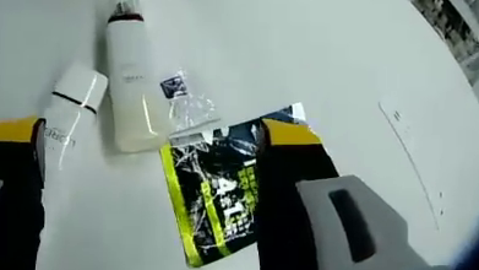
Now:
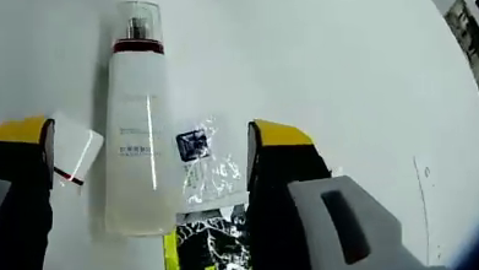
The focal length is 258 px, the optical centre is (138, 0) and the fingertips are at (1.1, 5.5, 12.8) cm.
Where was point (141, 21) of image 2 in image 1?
[125, 3]
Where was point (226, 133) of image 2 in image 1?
[198, 79]
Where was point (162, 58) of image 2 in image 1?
[145, 28]
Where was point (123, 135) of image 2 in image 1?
[121, 82]
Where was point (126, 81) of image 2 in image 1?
[121, 43]
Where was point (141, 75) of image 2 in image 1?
[131, 38]
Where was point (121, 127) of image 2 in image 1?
[120, 76]
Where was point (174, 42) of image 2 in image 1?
[151, 22]
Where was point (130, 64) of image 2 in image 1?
[122, 30]
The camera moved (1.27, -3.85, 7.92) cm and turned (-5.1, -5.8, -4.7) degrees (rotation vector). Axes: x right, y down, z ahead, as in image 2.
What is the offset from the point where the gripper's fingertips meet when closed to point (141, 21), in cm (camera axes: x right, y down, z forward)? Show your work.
Match in image 1: (125, 3)
Lens distortion: small
Corrected for the turn = (125, 3) rotated by (5.1, 5.8, 4.7) degrees = (152, -20)
Disparity in y = -20 - 21 = -41 px
Pixels from centre = -20 - 0 = -20 px
Depth = (focal length * move down - pixels from centre * move ahead) / disparity = (258 * (-3.85) - (-20) * 7.92) / (-41) = (-993.3 - (-158.4)) / (-41) = -834.9 / (-41) = 20.4 cm
Right of the camera = (x - centre x) * depth / focal length = (141 - 138) * 20.4 / 258 = 0.2 cm
Down from the camera = (y - centre y) * depth / focal length = (21 - 0) * 20.4 / 258 = 1.7 cm
From the fingertips = (right, down, depth) - fingertips = (0.2, 1.7, 20.4) - (1.1, 5.5, 12.8) = (-0.9, -3.8, 7.6) cm
If I closed now, would that point be between the fingertips? no
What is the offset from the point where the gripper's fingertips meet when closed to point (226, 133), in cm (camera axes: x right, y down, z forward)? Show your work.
Match in image 1: (198, 79)
Lens distortion: too large to triangulate
Depth: about 17.3 cm
Right of the camera: about 6.8 cm
Down from the camera: about 10.3 cm
From the fingertips = (right, down, depth) - fingertips = (6.8, 10.3, 17.3) - (1.1, 5.5, 12.8) = (5.7, 4.8, 4.5) cm
If I closed now, would that point be between the fingertips? no
